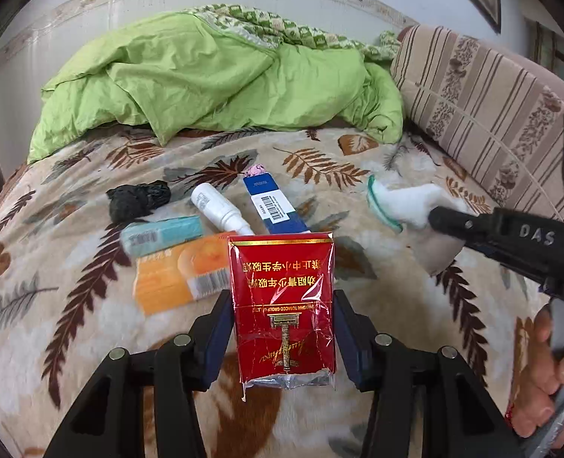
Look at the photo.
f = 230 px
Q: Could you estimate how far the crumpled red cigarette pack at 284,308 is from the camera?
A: 10.9 centimeters
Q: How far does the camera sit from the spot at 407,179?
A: 38.6 centimeters
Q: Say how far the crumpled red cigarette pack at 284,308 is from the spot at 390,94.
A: 66.9 centimeters
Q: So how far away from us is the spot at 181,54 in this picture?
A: 34.0 centimeters
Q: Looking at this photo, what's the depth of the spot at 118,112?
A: 32.5 centimeters
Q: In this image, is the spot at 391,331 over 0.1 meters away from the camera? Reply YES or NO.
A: YES
